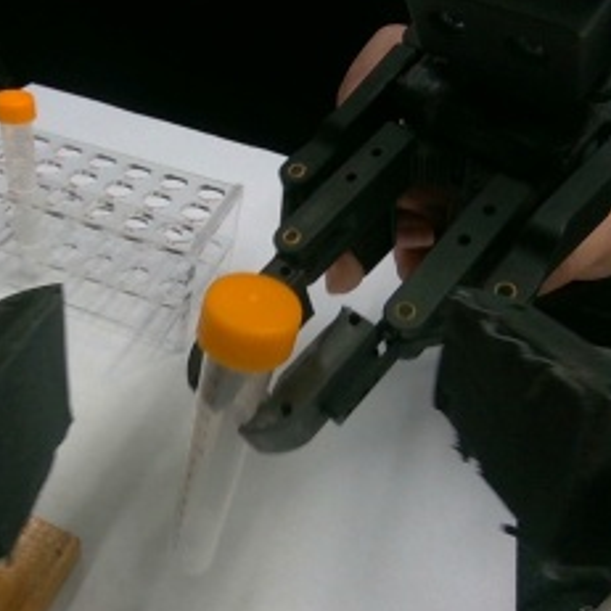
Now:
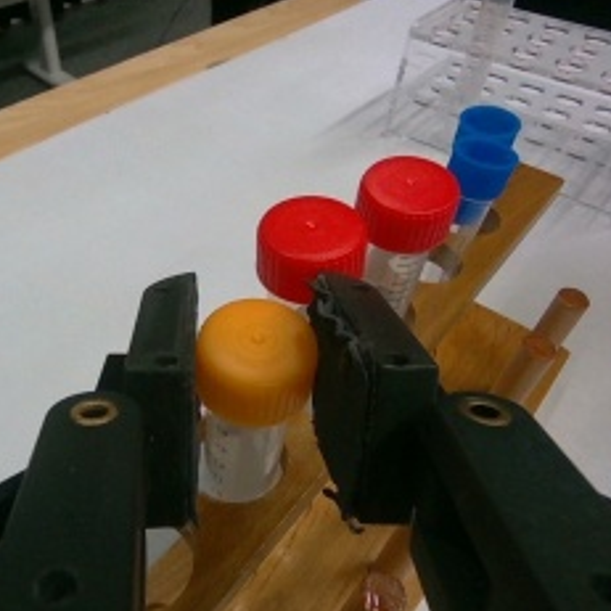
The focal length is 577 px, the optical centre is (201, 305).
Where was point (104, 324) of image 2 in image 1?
out of view
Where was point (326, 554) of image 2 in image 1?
out of view
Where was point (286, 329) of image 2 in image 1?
moved
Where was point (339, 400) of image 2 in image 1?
on the gripper
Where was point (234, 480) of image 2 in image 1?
out of view
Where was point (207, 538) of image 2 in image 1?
out of view
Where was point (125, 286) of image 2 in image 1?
out of view
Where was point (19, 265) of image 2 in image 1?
out of view
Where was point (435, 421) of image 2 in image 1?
on the gripper
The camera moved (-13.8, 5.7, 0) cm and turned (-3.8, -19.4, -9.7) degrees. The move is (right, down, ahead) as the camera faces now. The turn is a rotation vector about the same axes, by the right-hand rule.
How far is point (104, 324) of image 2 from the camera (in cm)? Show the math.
In image 1: out of view, so can't triangulate
Depth by eye ≈ 27.1 cm
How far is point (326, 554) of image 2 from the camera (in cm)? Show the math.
In image 1: out of view, so can't triangulate
Depth by eye ≈ 18.1 cm
